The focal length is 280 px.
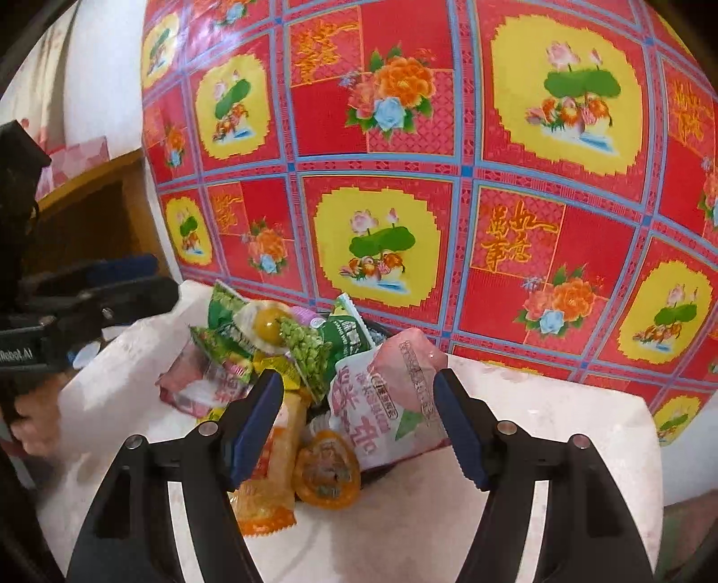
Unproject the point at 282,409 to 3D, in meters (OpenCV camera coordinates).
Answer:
(-0.046, 0.064, 0.150)

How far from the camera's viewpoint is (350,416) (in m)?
0.141

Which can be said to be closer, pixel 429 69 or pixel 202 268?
pixel 429 69

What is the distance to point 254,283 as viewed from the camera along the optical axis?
335mm

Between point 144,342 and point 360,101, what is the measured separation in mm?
345

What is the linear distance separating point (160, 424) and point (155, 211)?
1.205 ft

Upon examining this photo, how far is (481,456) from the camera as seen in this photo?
6.5 cm

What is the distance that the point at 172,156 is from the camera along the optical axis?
27.3 centimetres

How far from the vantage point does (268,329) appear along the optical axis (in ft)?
0.582

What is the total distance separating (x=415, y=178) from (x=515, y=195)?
0.240ft

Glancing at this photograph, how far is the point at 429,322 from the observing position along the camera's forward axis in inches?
9.89

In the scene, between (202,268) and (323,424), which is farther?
(202,268)

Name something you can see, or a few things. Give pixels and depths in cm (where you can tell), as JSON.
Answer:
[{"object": "brown wooden shelf", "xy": [94, 215]}, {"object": "orange jelly cup", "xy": [326, 476], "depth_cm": 12.5}, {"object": "pink packet", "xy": [386, 406], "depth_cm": 14.0}, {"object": "green packets", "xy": [310, 348], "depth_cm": 16.4}]

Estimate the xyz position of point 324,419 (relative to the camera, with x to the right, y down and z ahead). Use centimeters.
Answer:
(-2.2, 7.4, 16.0)

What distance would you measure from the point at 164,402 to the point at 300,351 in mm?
113

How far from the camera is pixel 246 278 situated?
33.7cm

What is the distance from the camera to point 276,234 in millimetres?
273

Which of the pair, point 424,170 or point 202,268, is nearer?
point 424,170
